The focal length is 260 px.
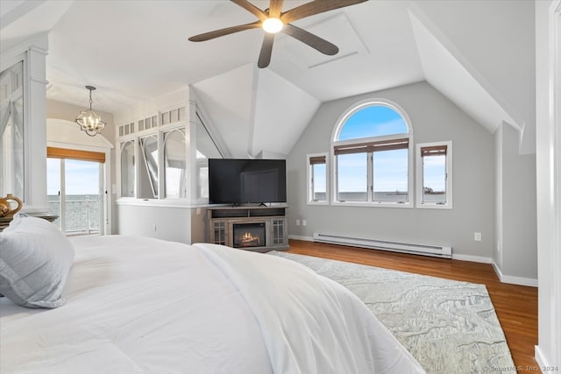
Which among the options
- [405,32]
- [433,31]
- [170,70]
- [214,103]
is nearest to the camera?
[433,31]

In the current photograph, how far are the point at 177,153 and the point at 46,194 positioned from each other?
2.29 meters

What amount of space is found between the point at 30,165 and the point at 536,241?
545 cm

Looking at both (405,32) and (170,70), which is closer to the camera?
(405,32)

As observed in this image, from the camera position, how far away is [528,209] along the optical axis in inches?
115

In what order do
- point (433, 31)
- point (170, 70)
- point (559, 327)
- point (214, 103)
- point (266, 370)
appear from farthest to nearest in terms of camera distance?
point (214, 103) → point (170, 70) → point (433, 31) → point (559, 327) → point (266, 370)

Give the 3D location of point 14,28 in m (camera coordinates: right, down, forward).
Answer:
(-2.37, -1.41, 2.28)

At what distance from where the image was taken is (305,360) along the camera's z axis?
75 centimetres

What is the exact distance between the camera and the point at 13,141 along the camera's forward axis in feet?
8.82

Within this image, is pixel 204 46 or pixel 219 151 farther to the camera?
pixel 219 151

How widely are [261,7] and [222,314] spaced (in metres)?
2.87

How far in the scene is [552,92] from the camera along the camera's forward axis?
140 cm

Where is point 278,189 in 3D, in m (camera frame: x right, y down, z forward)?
(-0.04, 0.05, 4.87)

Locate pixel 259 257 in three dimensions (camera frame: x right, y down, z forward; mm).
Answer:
(-105, 361, 1304)

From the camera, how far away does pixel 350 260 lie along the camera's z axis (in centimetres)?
390

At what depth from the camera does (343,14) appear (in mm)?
2631

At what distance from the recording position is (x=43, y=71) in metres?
2.68

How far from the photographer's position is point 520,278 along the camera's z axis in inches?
116

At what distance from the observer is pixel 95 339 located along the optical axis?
655mm

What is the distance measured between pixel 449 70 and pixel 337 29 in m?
1.43

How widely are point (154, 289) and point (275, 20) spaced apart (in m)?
2.14

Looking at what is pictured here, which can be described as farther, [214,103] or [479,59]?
[214,103]

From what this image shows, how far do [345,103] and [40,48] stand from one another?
4403 mm
